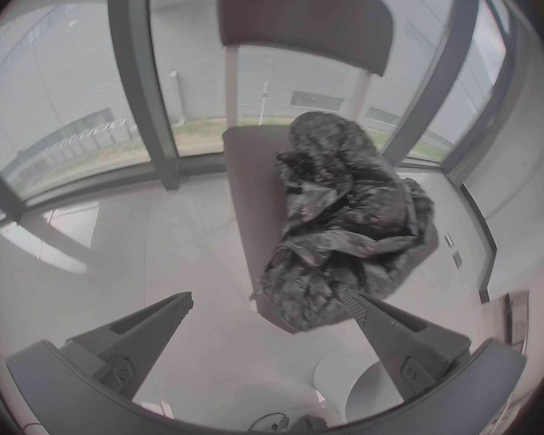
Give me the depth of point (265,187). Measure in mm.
212 mm
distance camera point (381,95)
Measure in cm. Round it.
69 cm
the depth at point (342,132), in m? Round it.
0.19 m
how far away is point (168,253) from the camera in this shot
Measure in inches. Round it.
22 in
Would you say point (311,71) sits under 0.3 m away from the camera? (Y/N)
N
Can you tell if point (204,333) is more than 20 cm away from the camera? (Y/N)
Y
